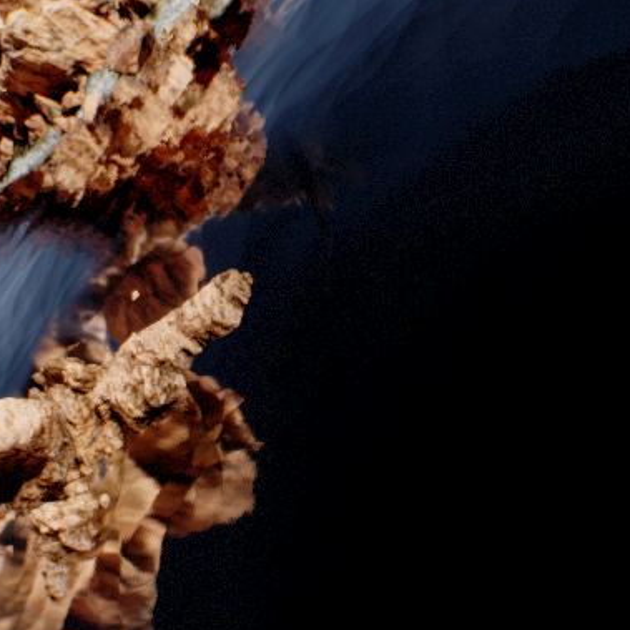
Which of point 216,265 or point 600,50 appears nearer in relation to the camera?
point 600,50

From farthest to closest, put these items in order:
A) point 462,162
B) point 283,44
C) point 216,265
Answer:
point 283,44
point 216,265
point 462,162

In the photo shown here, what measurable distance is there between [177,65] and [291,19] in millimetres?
11571

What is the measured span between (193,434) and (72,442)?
6.06m

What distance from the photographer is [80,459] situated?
16317 mm

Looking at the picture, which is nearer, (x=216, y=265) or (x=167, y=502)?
(x=167, y=502)

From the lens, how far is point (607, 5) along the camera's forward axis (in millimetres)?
11733

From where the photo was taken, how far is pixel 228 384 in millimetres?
13426

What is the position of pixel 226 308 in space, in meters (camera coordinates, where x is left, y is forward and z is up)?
(2.38, 14.86, 0.13)

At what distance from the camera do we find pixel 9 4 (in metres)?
44.2

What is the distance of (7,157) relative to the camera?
5068 cm

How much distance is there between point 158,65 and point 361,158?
2665cm

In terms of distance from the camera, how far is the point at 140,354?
15.7 meters

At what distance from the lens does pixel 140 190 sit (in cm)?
2577

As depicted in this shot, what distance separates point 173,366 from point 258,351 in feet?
10.9

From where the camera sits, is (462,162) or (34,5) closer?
(462,162)

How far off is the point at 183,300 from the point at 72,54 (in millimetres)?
36965

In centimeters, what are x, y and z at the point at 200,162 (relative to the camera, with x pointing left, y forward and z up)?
(462, 2270, 616)

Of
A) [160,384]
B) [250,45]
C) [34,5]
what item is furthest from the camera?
[34,5]

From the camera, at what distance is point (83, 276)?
24.7 metres

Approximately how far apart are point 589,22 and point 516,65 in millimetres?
1641

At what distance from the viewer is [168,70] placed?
1335 inches

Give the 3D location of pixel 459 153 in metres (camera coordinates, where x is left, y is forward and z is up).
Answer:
(-3.35, 12.34, 3.65)
